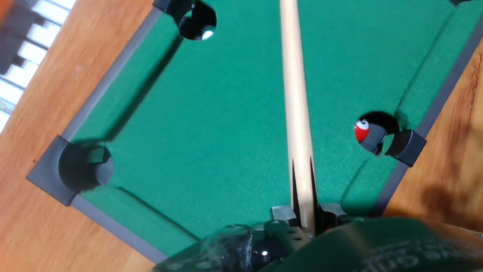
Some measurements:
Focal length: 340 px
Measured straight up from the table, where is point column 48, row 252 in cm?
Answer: 0.0
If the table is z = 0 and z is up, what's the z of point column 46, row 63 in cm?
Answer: 0.0
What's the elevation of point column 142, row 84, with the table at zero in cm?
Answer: 6.8
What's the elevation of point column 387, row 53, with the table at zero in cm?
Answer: 5.5
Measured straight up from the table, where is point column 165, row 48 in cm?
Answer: 6.9
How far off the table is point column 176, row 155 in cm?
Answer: 5.4
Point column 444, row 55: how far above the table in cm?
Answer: 7.0
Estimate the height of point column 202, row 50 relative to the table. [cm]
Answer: 5.6
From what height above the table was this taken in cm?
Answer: 32.2
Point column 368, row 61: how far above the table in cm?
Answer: 5.4
